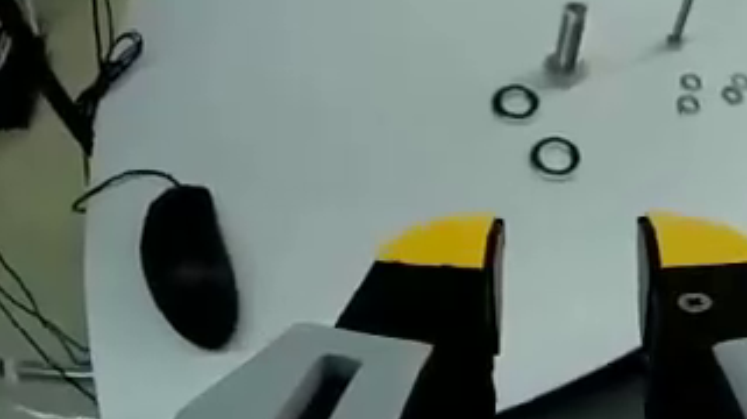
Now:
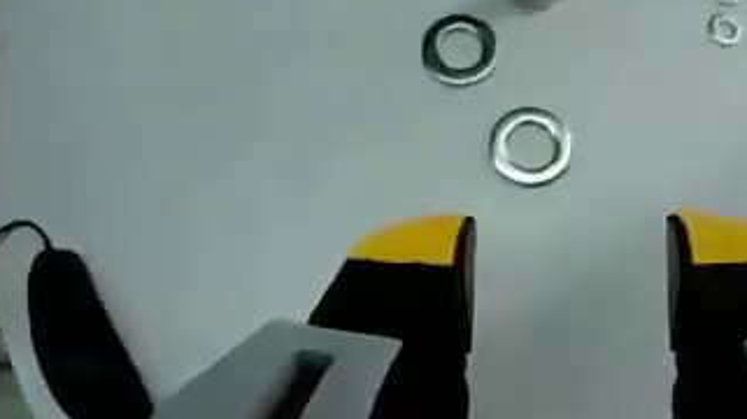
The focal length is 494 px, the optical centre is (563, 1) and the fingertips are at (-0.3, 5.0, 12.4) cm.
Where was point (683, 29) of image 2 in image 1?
[661, 102]
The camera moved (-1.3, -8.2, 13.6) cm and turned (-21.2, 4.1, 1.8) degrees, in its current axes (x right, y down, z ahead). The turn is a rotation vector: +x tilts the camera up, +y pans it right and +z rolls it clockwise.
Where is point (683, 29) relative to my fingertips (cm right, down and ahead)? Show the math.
Same point in image 1: (661, 102)
Lens distortion: small
With the camera's turn undone = (661, 102) rotated by (21.2, -4.1, -1.8) degrees = (624, -86)
Shift in y = -86 - 29 = -115 px
Pixels from centre = -86 - 1 = -87 px
Depth = (focal length × move down - pixels from centre × move ahead) / shift = (494 × (-8.2) - (-87) × 13.6) / (-115) = (-4050.8 - (-1183.2)) / (-115) = -2867.6 / (-115) = 24.9 cm
Right of the camera = (x - centre x) × depth / focal length = (683 - 563) × 24.9 / 494 = 6.0 cm
Down from the camera = (y - centre y) × depth / focal length = (29 - 1) × 24.9 / 494 = 1.4 cm
From the fingertips = (right, down, depth) - fingertips = (6.0, 1.4, 24.9) - (-0.3, 5.0, 12.4) = (6.3, -3.6, 12.5) cm
Between the fingers? no
